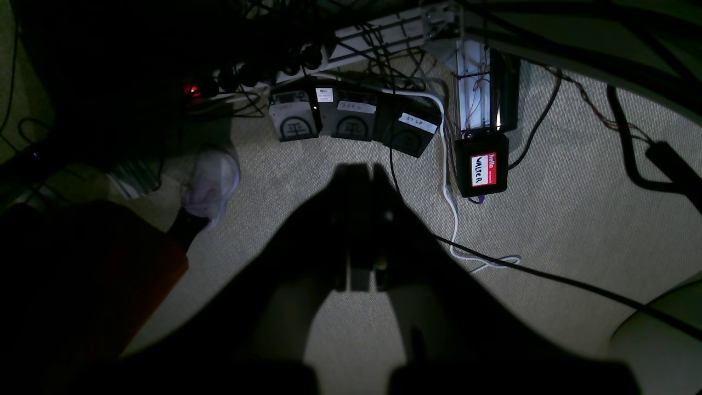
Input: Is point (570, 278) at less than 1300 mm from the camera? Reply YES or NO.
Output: YES.
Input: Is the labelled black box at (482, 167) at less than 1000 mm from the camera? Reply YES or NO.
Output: YES.
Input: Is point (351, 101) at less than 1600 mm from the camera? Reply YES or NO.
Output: YES.
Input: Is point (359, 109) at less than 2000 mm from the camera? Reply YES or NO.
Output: YES.
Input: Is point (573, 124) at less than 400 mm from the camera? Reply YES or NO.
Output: NO.
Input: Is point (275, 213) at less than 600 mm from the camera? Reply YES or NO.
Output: NO.
